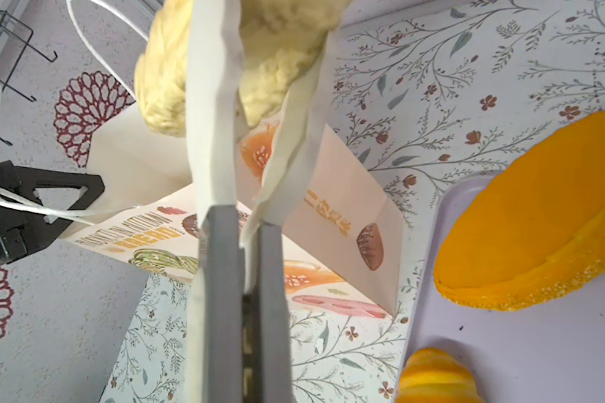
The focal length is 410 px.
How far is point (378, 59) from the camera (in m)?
0.570
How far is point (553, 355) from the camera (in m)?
0.317
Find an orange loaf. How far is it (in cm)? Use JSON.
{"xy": [549, 225], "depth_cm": 29.8}
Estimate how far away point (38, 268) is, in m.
0.685
